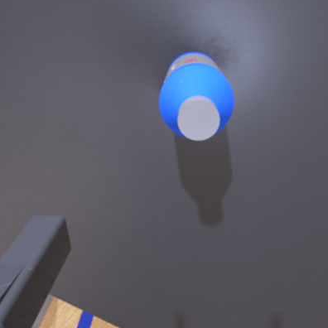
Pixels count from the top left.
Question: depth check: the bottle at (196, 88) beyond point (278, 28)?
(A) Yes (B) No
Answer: B

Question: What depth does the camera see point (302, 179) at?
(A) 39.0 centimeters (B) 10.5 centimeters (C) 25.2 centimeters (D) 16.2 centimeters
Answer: A

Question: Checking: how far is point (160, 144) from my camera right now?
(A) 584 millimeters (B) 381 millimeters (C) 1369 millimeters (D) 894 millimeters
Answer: B

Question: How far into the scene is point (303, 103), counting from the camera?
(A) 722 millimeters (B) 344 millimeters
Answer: B

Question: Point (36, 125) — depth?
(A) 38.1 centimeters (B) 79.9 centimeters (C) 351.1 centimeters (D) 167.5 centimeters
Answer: A

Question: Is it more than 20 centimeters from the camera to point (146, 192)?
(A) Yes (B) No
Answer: A

